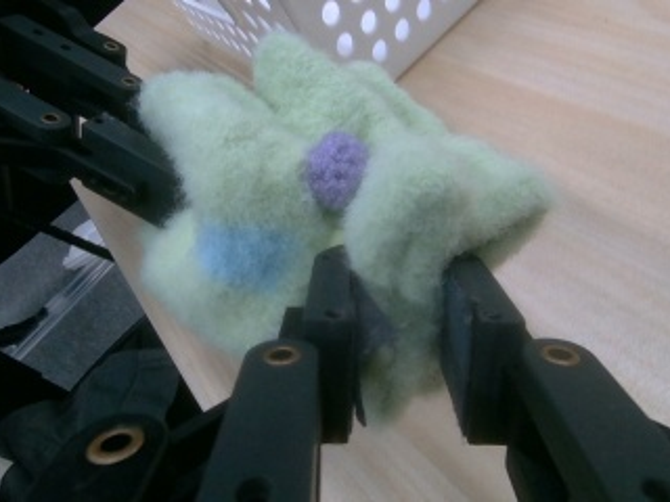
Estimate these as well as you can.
### Measure how far the point at (x=641, y=348) and the purple knob located at (x=338, y=168) are from each other.
Best guess: 10.5 cm.

### Measure how far the point at (x=574, y=86) and the point at (x=359, y=216) are from each other.
Best guess: 14.6 cm.

### Measure how far the point at (x=499, y=34) and the point at (x=91, y=36) are from each other.
Best guess: 17.6 cm.

